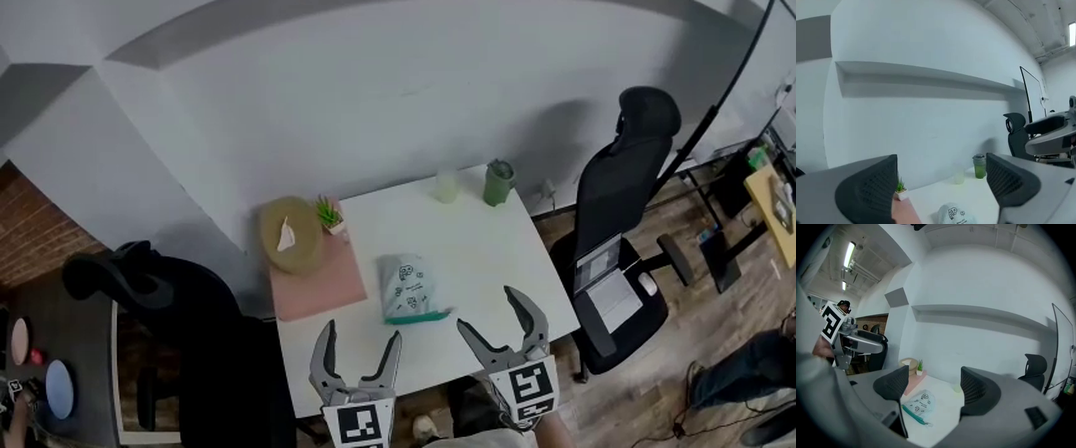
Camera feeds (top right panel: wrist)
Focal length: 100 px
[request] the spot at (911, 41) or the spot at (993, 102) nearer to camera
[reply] the spot at (911, 41)
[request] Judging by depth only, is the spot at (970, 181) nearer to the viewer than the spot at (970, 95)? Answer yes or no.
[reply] yes
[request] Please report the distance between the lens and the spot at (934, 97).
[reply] 29.3in
